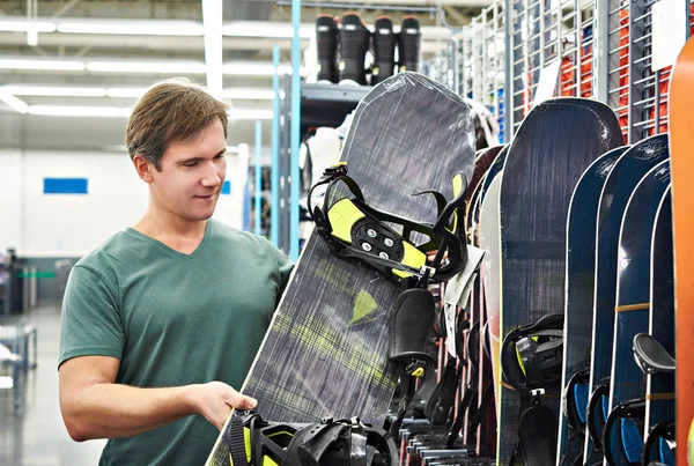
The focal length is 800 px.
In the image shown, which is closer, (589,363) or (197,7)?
(589,363)

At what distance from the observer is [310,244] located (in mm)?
1641

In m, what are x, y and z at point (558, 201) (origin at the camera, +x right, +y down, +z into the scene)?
(0.45, -0.07, 1.69)

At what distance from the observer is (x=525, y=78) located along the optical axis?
282cm

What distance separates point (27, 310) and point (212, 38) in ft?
17.7

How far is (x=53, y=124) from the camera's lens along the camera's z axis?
1388cm

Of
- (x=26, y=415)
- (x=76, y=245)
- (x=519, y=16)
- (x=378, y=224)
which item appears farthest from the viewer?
(x=76, y=245)

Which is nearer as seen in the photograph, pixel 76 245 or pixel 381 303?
pixel 381 303

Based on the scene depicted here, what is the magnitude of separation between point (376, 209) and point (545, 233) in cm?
38

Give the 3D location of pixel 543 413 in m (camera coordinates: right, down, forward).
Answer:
(0.39, 0.36, 1.58)

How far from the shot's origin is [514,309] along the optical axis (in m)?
1.64

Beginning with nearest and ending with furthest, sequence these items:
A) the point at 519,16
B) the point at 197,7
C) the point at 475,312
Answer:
the point at 475,312 → the point at 519,16 → the point at 197,7

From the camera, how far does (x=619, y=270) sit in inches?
52.7

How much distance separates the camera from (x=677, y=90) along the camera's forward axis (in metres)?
1.22

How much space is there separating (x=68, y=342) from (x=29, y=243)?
46.3 feet

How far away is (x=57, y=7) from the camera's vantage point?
11633mm

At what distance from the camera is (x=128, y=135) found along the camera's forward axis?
1.45m

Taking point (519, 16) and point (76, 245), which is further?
point (76, 245)

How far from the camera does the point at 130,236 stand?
146cm

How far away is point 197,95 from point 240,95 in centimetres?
1131

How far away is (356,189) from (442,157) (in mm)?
326

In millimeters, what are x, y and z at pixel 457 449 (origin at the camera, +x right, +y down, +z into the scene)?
(284, 556, 2061)

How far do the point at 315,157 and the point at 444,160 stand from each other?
145 cm
